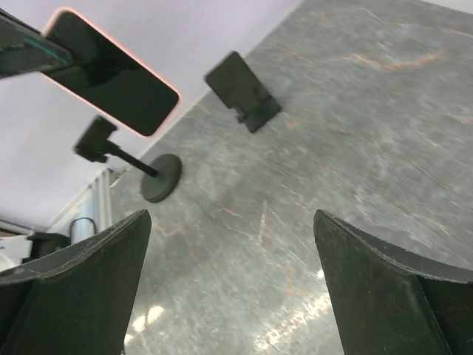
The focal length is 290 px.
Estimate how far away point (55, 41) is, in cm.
28.5
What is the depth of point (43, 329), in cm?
6.7
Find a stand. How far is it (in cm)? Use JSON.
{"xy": [159, 178], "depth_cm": 59.7}
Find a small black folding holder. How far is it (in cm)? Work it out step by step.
Location: (242, 89)
Opposite edges: (218, 63), (267, 121)
Size in pixels = √((267 - 218)² + (121 - 63)²) = 76 px
Real size ≈ 12.8 cm
Distance from the camera = focal length × real size / size in pixels = 290 × 12.8 / 76 = 48.8 cm
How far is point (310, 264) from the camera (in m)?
0.355
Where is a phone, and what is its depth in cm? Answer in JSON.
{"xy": [111, 74], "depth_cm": 31.3}
